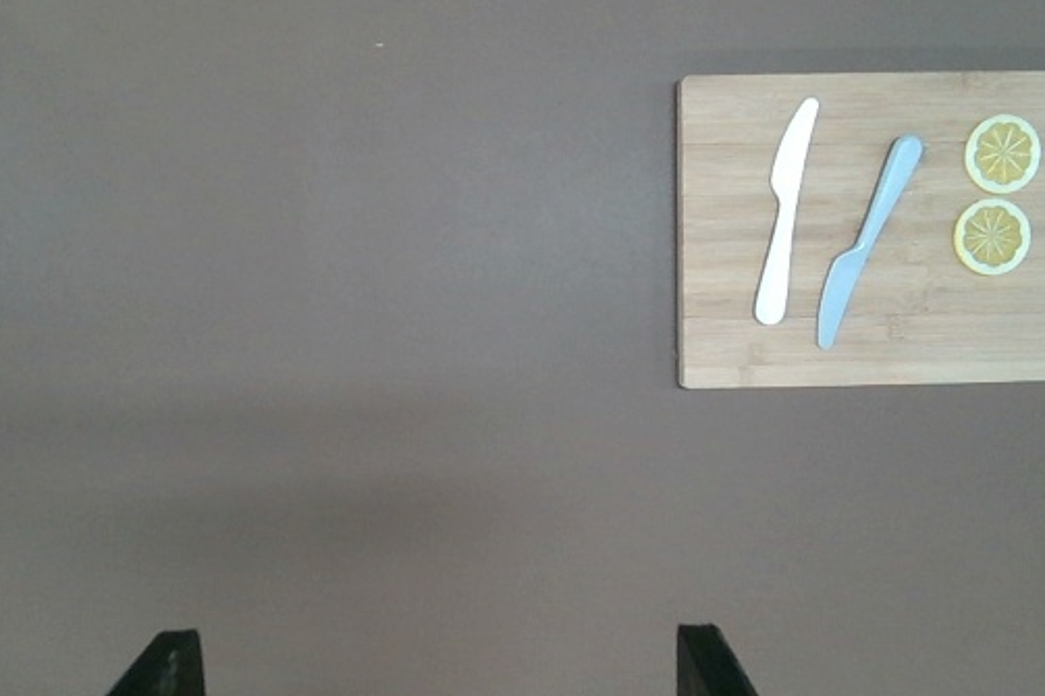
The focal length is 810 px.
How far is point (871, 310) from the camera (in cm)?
62.0
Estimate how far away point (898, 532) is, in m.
0.647
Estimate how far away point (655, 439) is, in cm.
63.9
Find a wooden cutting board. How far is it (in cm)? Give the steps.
Pixel: (925, 323)
Edge pixels: (892, 73), (896, 383)
Apparent size = sqrt((896 - 892)^2 + (383 - 73)^2) = 310 px
Real size: about 23.8 cm
Depth = focal length * real size / apparent size = 810 * 23.8 / 310 = 62.2 cm
